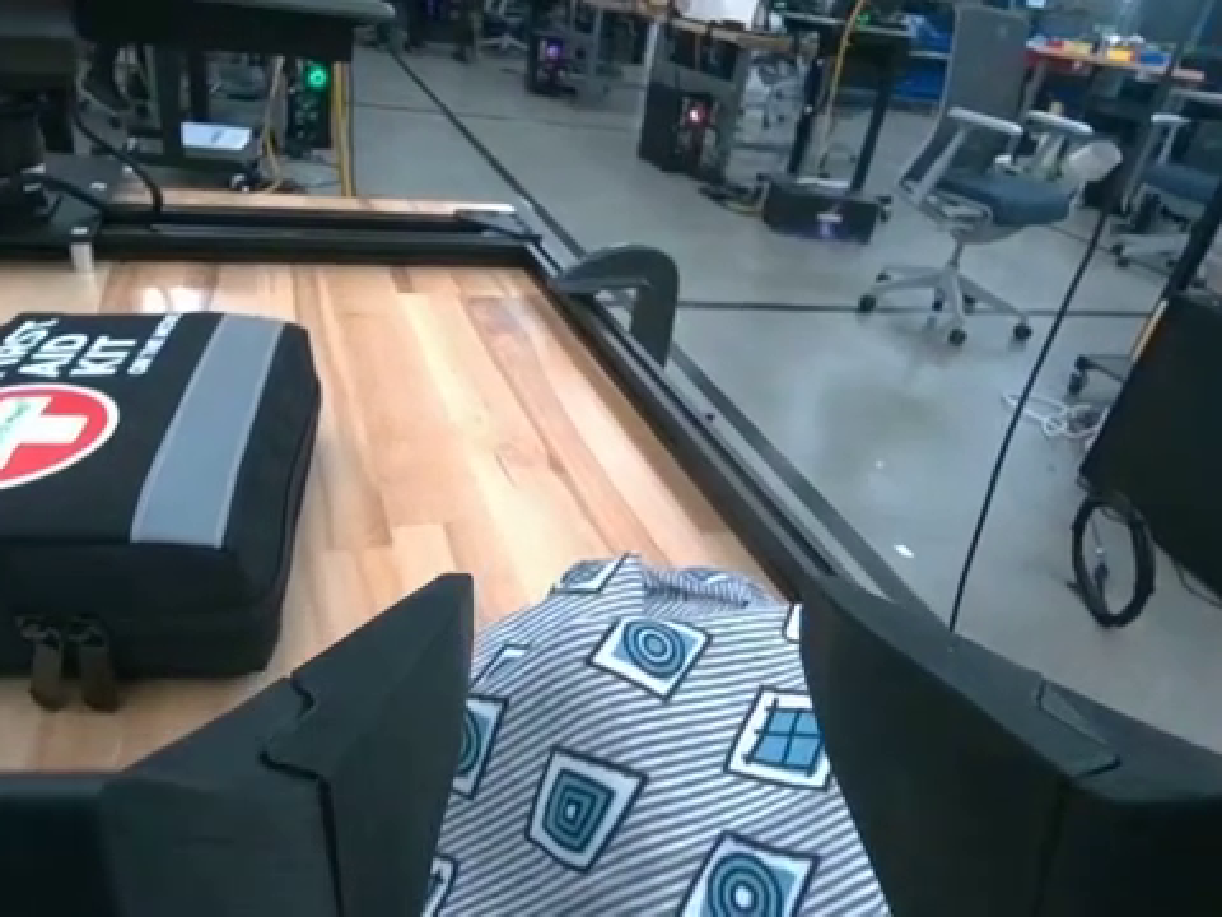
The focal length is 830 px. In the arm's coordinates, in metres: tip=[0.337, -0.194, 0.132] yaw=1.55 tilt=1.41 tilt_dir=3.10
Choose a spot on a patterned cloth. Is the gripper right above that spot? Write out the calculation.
Patterned cloth: at (645, 801)
Where the gripper would land: (607, 766)
Error right in the image ≈ 0.006 m
Error up in the image ≈ -0.004 m
Image right, in the arm's axes = (cos(yaw), sin(yaw)) = (cos(1.55), sin(1.55)) = (0.021, 1.000)
Image up, in the arm's axes = (-sin(yaw), cos(yaw)) = (-1.000, 0.021)
Move = error right × image right + error up × image up = 0.006 × (0.021, 1.000) + (-0.004) × (-1.000, 0.021) = (0.004, 0.006) m
Goal = tip + move = (0.337, -0.194) + (0.004, 0.006) = (0.341, -0.188) m
Length of the move = √(0.004² + 0.006²) = 0.007 m
Lined up (within 0.02 m)? 0.007 < 0.02, so yes
